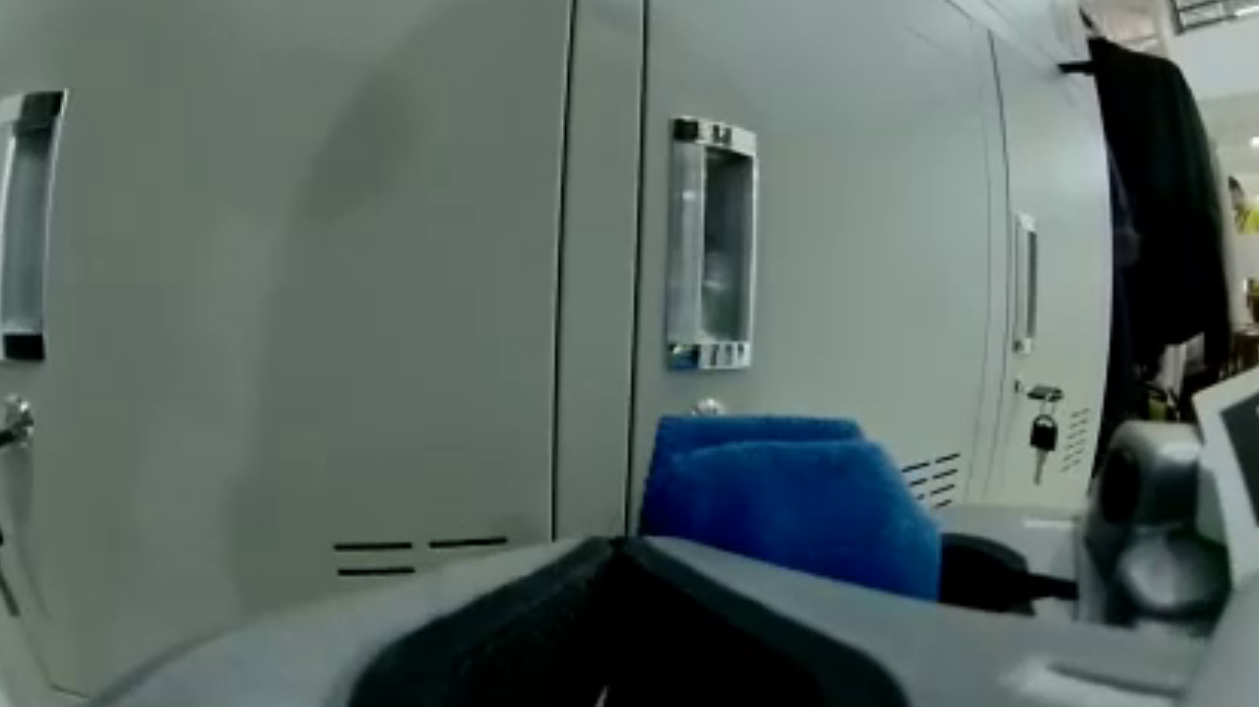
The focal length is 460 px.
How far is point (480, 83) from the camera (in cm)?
15.4
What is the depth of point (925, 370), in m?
0.24
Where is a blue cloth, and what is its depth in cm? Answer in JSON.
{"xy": [812, 498], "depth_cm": 10.5}
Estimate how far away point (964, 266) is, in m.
0.25
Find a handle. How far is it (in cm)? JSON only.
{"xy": [717, 172], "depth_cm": 18.9}
